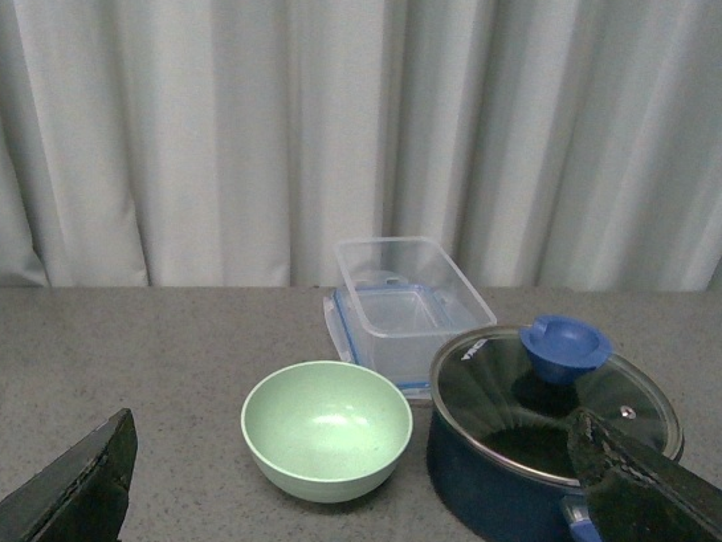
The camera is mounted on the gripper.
the green bowl at pixel (x=327, y=431) width (real):
129 mm
the green bowl at pixel (x=327, y=431) distance to camera:
465 mm
